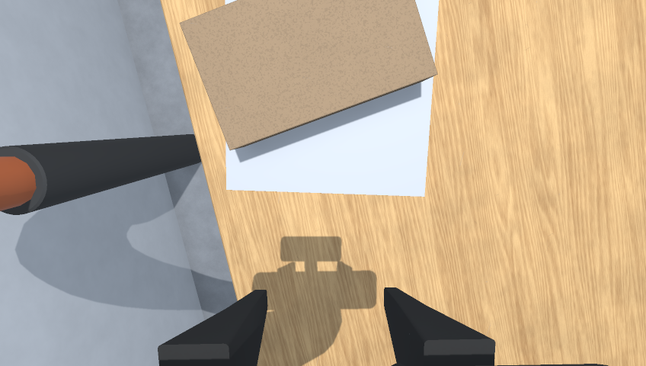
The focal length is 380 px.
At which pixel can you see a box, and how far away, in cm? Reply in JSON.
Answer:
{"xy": [303, 59], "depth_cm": 40.7}

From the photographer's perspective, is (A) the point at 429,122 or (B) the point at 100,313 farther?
(B) the point at 100,313

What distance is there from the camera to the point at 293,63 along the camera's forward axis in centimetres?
40.8

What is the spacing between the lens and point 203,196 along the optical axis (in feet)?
3.802

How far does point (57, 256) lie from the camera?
0.671m

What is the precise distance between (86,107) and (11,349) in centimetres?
50.4

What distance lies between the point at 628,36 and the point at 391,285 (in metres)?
0.431

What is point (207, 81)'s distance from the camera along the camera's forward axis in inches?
16.21

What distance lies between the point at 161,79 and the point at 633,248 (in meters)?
1.136

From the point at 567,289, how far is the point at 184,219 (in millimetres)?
1000

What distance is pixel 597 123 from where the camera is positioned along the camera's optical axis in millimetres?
487

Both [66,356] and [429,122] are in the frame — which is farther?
[66,356]

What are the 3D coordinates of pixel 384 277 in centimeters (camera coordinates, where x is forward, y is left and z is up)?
(52.2, -8.4, -13.0)

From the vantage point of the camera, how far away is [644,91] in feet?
1.575

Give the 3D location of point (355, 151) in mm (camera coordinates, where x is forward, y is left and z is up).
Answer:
(496, -42, 41)

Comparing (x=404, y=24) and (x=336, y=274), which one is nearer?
(x=404, y=24)

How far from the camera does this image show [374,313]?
0.530m

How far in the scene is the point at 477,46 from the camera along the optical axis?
47.5cm
